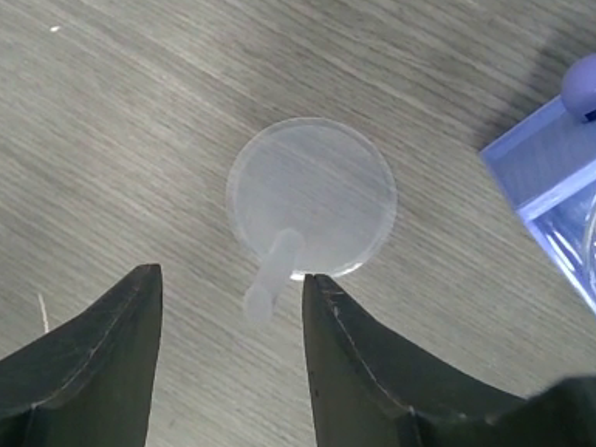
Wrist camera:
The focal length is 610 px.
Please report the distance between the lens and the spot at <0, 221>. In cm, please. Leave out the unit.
25.0

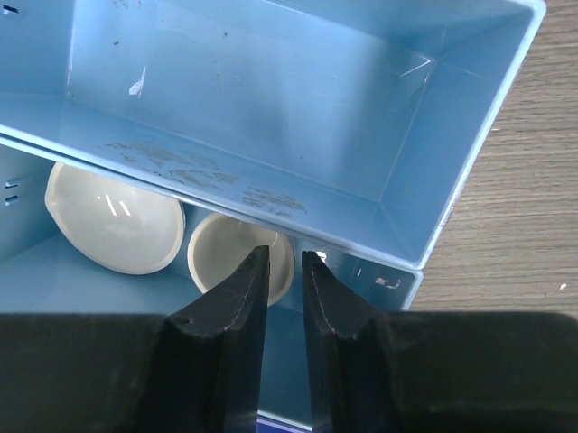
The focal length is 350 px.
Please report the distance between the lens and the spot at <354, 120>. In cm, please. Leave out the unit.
16.2

